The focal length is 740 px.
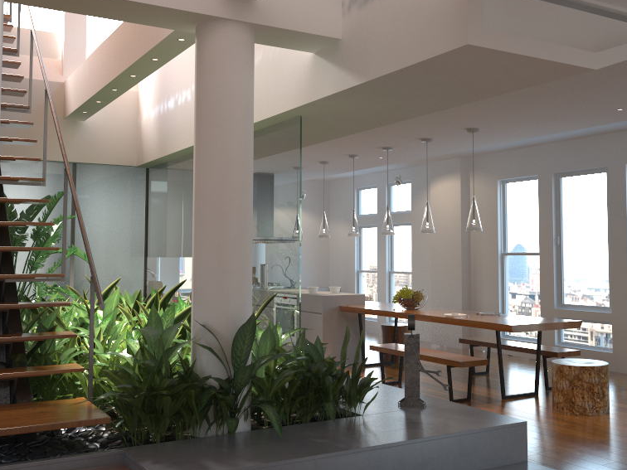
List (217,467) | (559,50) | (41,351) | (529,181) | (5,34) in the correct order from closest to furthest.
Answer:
(217,467) → (559,50) → (41,351) → (5,34) → (529,181)

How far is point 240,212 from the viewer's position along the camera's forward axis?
157 inches

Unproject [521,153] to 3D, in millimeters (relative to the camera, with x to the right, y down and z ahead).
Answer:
(2720, -1064, 9482)

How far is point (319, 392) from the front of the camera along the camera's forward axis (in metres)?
4.27

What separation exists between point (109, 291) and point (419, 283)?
19.4 ft

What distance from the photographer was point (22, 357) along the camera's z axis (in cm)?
413

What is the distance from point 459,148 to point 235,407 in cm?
520

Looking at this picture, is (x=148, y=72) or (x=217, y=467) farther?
(x=148, y=72)

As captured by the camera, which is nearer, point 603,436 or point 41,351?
point 41,351

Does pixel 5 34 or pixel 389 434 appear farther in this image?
pixel 5 34

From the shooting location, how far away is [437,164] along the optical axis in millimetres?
10811

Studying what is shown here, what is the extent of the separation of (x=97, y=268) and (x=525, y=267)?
17.4ft

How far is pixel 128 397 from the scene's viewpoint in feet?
12.1

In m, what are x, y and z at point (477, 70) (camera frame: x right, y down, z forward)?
(0.86, -0.86, 3.80)

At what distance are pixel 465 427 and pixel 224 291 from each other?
149 cm

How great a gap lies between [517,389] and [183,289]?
3367mm

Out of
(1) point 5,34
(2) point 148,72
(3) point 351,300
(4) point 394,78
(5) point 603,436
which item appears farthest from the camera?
(3) point 351,300

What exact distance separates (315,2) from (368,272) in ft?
28.8

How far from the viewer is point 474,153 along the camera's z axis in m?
9.99

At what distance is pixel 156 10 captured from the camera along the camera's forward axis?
3844mm

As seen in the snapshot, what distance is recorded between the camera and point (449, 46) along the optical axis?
3437 mm

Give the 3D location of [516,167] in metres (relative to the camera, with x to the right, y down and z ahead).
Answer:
(2.67, -0.90, 9.56)

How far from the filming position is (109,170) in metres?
8.00
